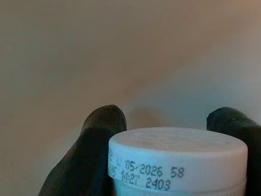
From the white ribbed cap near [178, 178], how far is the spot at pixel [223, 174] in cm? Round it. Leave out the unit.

1

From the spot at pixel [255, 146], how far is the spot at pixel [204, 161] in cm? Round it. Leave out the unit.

2

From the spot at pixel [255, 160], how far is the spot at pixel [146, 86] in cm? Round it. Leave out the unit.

6

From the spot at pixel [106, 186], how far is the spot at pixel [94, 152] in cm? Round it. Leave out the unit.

1

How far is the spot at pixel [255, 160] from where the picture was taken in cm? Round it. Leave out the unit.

6

